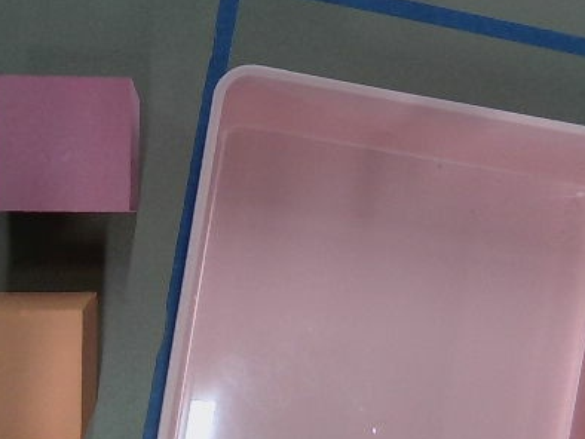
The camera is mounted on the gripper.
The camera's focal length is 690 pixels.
[request] How far away from the viewer does the spot at column 199, row 364 sit, in cm?
[reply] roughly 36.4 cm
[request] Distance from camera to the spot at column 355, row 211: does it exceed 20 cm? Answer yes or no.
[reply] yes
[request] The spot at column 122, row 83 or the spot at column 172, row 45: which one is farther away from the camera?
[reply] the spot at column 172, row 45
[request] Judging from the image, how far is the spot at column 355, row 211 from the spot at column 199, row 364, in cm?
[reply] roughly 11.8 cm
[request] Estimate the real-world distance between the spot at column 143, row 55 and the spot at column 122, row 83. Answer in cm.
[reply] roughly 6.2 cm
[request] distance from camera to the spot at column 57, row 266, in cm?
[reply] roughly 35.2 cm
